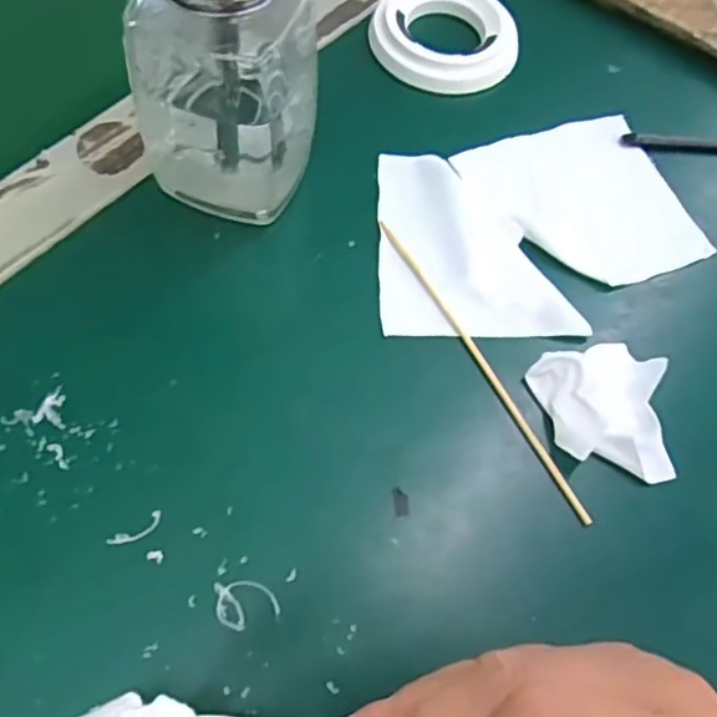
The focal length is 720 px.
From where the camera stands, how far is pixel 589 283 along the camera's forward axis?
30.6cm

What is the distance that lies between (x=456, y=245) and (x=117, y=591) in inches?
7.26

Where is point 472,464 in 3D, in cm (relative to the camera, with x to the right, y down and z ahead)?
(4.2, 3.9, 26.6)

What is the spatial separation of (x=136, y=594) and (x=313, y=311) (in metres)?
0.122

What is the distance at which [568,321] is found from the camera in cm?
29.3

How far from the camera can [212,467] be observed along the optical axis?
0.257 m

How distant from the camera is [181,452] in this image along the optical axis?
25.9 centimetres

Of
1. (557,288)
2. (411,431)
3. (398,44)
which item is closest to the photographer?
(411,431)

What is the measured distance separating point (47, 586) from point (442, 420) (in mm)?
147

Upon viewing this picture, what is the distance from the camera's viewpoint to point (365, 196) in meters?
0.317

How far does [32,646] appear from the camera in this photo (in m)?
0.226

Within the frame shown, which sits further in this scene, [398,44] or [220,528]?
[398,44]

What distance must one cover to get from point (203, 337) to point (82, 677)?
12.3 cm

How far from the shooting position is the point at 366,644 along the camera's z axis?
9.26 inches

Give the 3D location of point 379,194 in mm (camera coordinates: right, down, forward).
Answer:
(9, -72, 317)

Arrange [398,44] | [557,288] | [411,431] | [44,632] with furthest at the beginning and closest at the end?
[398,44] > [557,288] > [411,431] > [44,632]

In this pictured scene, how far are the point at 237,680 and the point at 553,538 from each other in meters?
0.117

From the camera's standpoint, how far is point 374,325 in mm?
289

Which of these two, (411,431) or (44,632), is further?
(411,431)

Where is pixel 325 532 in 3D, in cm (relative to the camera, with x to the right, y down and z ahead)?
(-1.1, 6.0, 25.0)

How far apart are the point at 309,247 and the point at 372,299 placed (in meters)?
0.036

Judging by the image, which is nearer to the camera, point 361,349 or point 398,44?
point 361,349

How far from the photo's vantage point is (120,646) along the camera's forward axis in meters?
0.228
